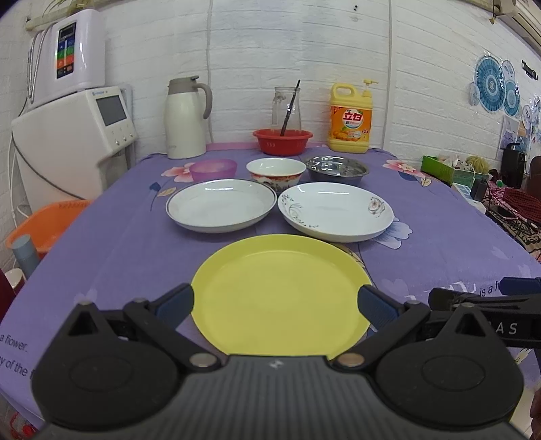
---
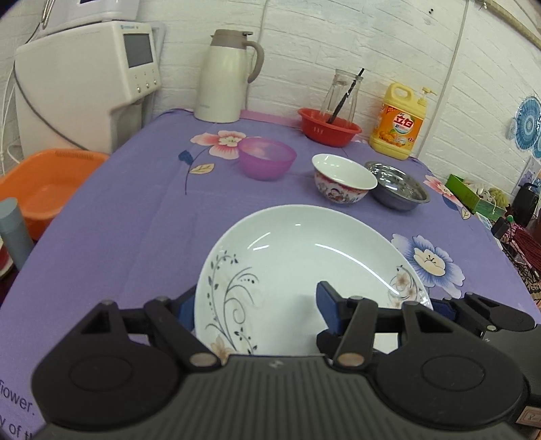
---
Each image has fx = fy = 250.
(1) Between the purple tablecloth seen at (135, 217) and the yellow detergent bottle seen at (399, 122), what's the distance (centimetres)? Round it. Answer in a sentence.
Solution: In the real scene, the purple tablecloth seen at (135, 217) and the yellow detergent bottle seen at (399, 122) are separated by 73 cm, point to point.
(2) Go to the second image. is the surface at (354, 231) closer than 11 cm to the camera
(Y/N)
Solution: N
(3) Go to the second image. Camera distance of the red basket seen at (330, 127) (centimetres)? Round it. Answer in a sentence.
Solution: The distance between the camera and the red basket seen at (330, 127) comes out to 58 cm.
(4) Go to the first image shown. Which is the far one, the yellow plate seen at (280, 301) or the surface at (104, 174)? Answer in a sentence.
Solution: Seen from the camera, of the yellow plate seen at (280, 301) and the surface at (104, 174) the further one is the surface at (104, 174).
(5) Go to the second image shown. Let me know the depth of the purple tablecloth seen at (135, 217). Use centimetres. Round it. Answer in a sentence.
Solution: Looking through the camera, the purple tablecloth seen at (135, 217) is about 27 cm away.
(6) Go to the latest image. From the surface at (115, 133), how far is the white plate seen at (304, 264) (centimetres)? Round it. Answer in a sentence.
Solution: The surface at (115, 133) and the white plate seen at (304, 264) are 62 cm apart.
